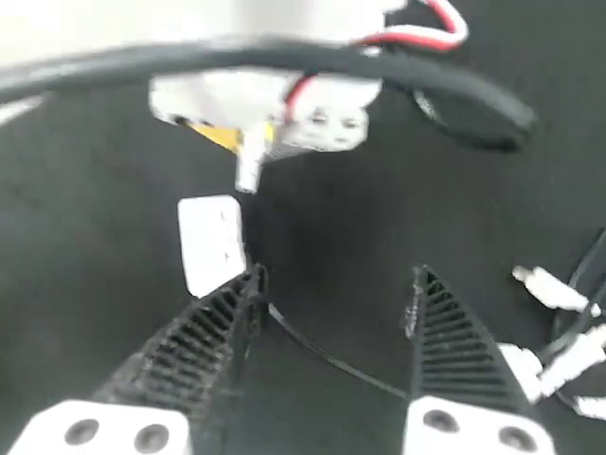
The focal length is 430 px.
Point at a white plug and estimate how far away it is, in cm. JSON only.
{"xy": [550, 291], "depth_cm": 24.7}
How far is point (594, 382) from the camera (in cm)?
25.4
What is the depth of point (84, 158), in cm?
23.7
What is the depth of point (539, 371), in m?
0.240
